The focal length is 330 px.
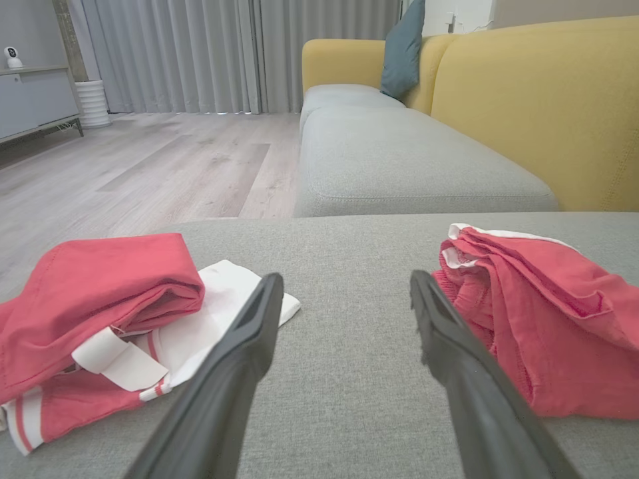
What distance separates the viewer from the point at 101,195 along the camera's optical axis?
155.4cm

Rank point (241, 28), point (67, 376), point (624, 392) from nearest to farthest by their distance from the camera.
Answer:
1. point (624, 392)
2. point (67, 376)
3. point (241, 28)

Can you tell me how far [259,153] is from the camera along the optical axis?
7.194 feet

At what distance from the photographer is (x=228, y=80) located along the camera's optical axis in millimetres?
3479

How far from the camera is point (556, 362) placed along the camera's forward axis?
7.34 inches

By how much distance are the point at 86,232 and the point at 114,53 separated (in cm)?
304.4

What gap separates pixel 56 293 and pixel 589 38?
0.988m

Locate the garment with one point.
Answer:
(558, 319)

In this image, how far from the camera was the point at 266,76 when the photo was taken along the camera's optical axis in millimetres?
3496

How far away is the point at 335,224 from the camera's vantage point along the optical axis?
45.5 cm

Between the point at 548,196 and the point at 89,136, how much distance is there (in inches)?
122.61

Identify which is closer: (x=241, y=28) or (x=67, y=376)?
(x=67, y=376)

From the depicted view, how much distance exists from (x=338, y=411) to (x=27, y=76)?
9.496 ft

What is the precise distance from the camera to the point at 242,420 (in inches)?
2.76

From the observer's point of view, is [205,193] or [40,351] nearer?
[40,351]

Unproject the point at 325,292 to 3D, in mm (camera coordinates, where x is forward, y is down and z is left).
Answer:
(307, 50, -6)

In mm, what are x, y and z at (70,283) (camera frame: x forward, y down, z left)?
(223, 30, 165)

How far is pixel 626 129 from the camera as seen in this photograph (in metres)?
0.550
